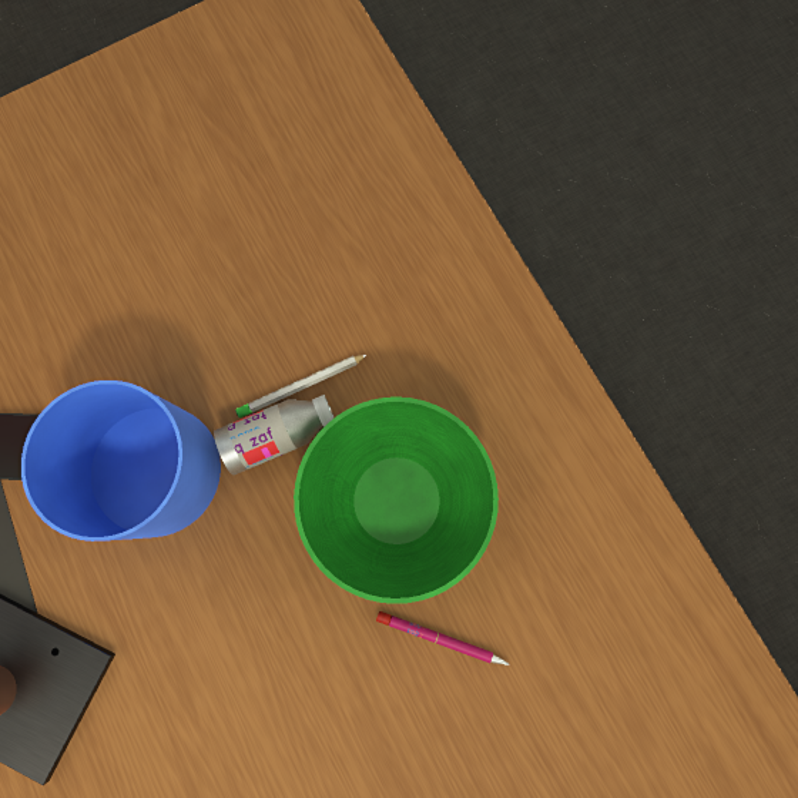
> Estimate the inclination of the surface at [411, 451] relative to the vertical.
About 34°.
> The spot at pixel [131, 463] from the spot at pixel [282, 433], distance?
About 17 cm.
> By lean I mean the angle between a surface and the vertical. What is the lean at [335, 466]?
About 30°.
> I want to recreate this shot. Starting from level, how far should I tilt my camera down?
About 79°.
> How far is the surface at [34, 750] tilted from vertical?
About 90°.
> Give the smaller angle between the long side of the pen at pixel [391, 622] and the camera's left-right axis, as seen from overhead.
About 19°.
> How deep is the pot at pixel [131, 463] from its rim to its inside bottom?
About 12 cm.
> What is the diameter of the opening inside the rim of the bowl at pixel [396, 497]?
About 17 cm.
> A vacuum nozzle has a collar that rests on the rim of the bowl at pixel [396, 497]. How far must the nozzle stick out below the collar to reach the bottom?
About 8 cm.
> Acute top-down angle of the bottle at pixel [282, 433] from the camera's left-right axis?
About 23°.
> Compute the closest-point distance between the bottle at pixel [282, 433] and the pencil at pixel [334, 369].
About 1 cm.
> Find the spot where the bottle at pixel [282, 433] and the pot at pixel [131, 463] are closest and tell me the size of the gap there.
About 1 cm.
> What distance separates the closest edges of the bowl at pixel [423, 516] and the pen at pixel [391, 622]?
About 5 cm.
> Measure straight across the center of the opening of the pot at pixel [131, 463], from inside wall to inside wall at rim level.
About 13 cm.
